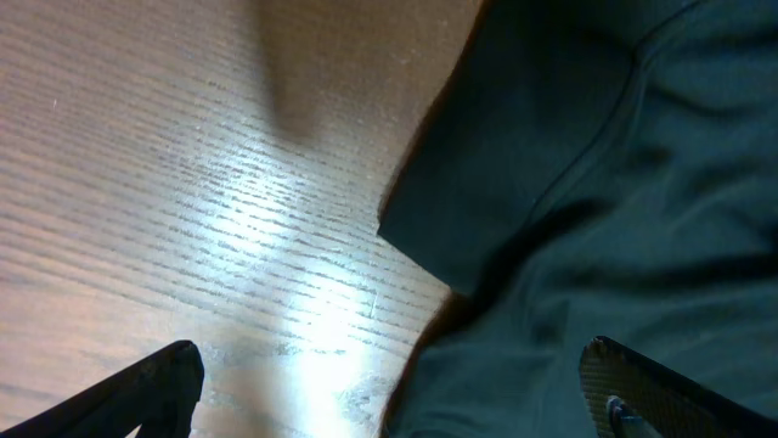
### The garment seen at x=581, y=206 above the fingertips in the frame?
Yes.

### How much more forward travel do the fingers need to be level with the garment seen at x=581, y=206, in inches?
About 4.0 inches.

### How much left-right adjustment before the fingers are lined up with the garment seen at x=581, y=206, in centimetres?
Right: 9.2 centimetres.

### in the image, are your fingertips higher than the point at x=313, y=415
Yes.

